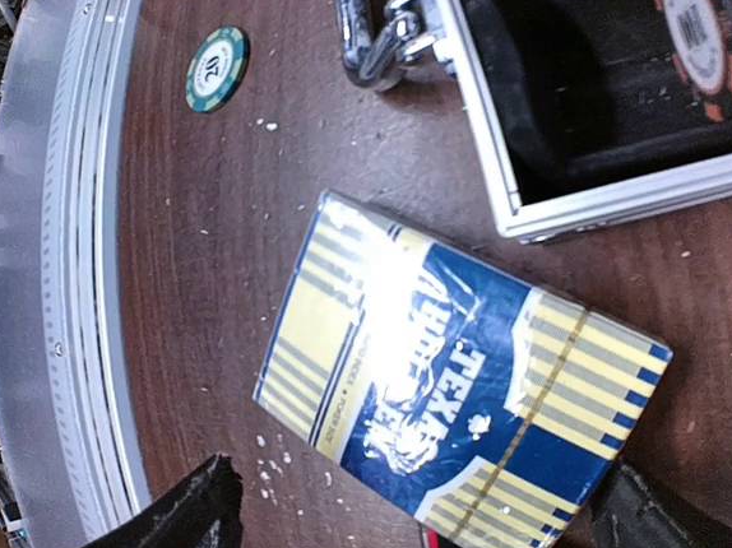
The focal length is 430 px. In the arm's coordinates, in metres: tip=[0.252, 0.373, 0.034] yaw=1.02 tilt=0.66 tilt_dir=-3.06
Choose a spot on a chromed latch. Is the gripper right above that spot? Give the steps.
Chromed latch: pixel (411, 37)
Where the gripper would land: (415, 483)
Gap right in the image ≈ 0.005 m
Gap up in the image ≈ 0.104 m
Image right, in the arm's axes = (cos(yaw), sin(yaw)) = (cos(1.02), sin(1.02)) = (0.523, 0.852)
Image up, in the arm's axes = (-sin(yaw), cos(yaw)) = (-0.852, 0.523)
Move = gap right · image right + gap up · image up = 0.005 · (0.523, 0.852) + 0.104 · (-0.852, 0.523) = (-0.086, 0.059) m
Goal = tip + move = (0.252, 0.373) + (-0.086, 0.059) = (0.166, 0.432) m
Length of the move = √((-0.086)² + 0.059²) = 0.104 m
Lined up (within 0.02 m)? 0.104 ≥ 0.02, so no
